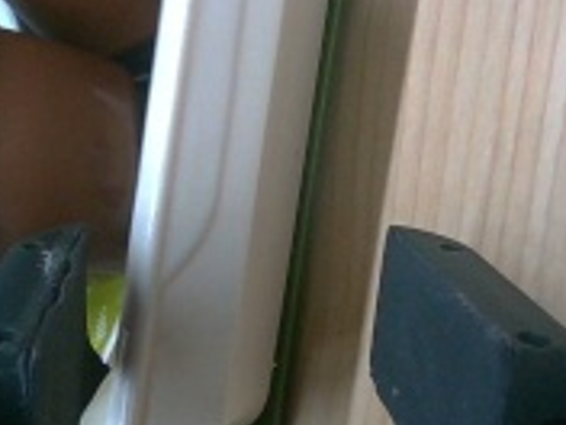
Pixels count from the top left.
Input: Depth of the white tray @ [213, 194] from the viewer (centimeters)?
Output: 10.9 centimeters
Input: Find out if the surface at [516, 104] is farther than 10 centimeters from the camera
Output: Yes
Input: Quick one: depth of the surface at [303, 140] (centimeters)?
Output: 16.2 centimeters
